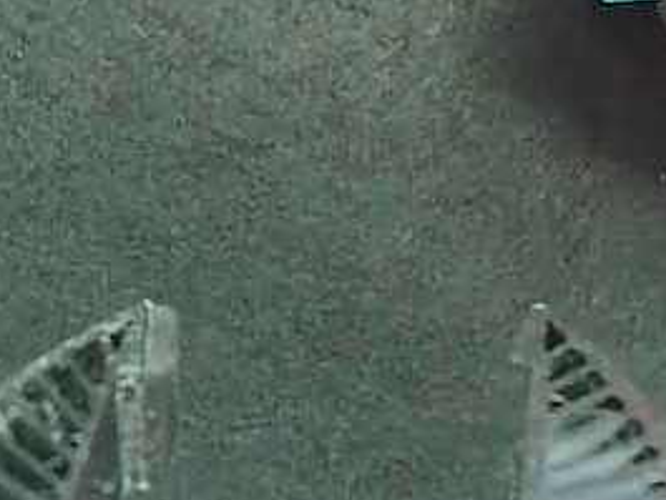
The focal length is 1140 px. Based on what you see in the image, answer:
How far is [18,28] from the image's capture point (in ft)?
0.783

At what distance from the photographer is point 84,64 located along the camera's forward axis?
24.2 centimetres

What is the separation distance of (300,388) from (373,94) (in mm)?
68

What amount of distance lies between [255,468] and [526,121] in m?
0.099

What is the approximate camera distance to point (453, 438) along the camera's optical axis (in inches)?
10.53

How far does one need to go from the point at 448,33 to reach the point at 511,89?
19 mm

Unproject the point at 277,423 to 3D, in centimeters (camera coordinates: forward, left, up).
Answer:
(25.9, 1.2, -3.9)

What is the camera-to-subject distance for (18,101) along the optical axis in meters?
0.240

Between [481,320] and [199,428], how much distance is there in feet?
0.223

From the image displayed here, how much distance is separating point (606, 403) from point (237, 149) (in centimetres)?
14.6

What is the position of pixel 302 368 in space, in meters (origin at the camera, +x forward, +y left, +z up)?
(0.259, 0.007, -0.026)

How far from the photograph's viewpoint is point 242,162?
0.252m

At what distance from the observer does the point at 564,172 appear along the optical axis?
26.6cm

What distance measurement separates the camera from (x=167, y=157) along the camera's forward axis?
0.814 ft

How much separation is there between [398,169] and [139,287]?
6.4 cm

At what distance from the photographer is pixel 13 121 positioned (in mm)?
240

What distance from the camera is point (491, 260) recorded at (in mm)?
265

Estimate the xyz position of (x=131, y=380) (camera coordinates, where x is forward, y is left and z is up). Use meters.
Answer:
(0.122, 0.021, -0.014)
